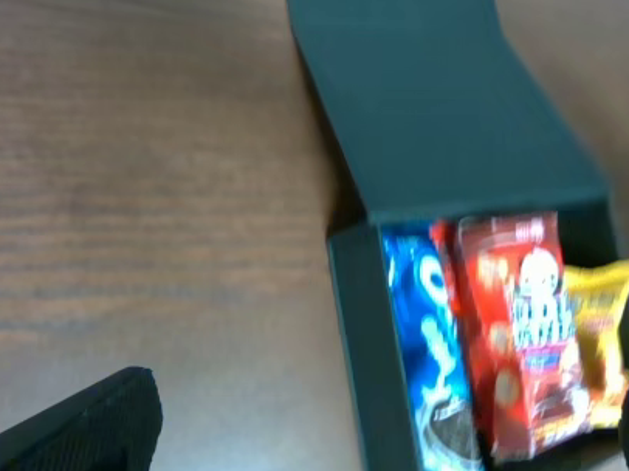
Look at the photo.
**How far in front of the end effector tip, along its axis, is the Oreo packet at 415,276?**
17.7 cm or so.

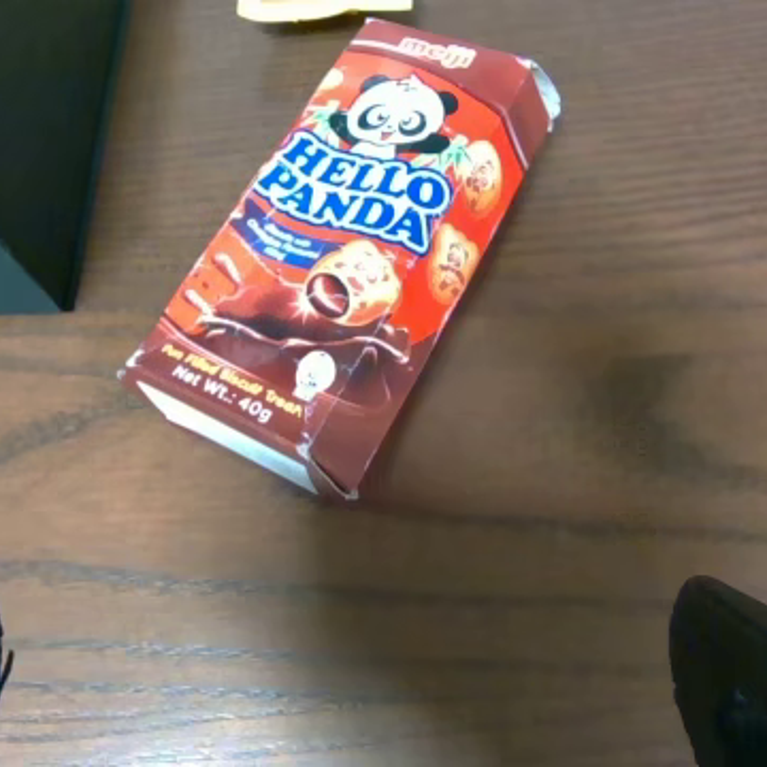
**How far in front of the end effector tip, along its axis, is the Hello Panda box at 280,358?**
9.2 cm or so.

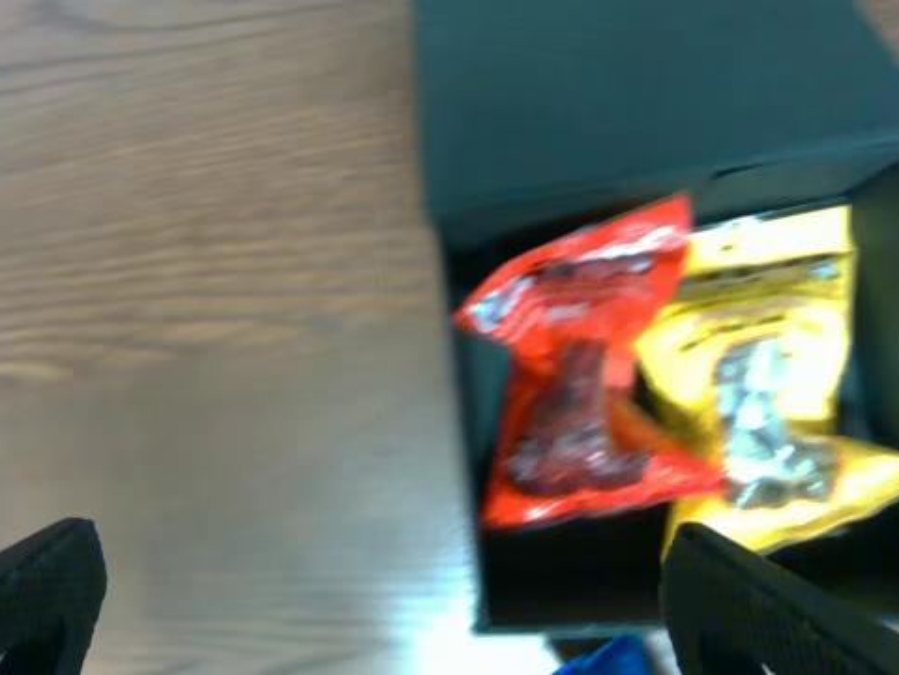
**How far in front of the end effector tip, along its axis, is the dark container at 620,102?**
21.9 cm or so.

